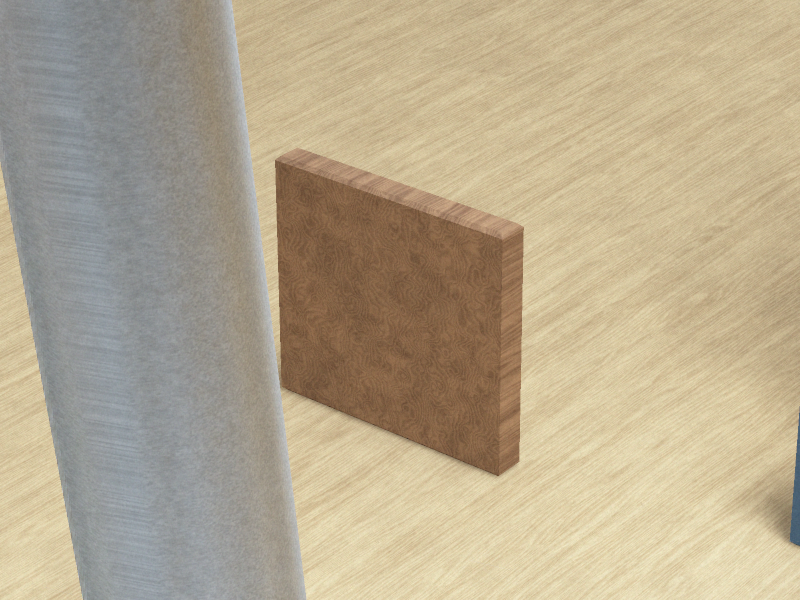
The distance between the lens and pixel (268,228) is 296.7 centimetres.
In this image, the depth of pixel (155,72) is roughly 56.6 centimetres.
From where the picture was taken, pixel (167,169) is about 58.0 centimetres away.
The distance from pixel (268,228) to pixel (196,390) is 235.7 centimetres.
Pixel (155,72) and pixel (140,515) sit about 11.8 centimetres from each other.
